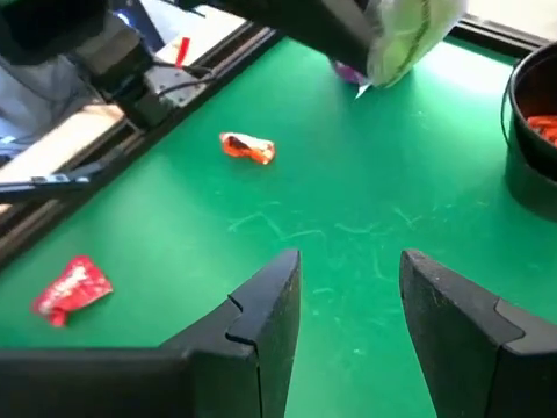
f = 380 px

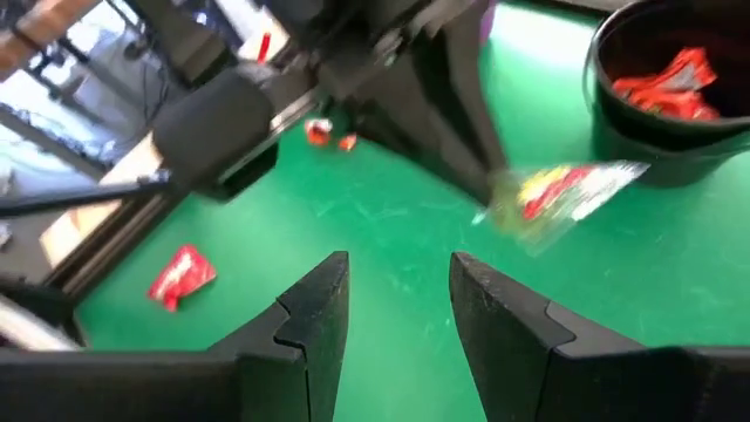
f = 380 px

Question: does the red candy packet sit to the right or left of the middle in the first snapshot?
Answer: left

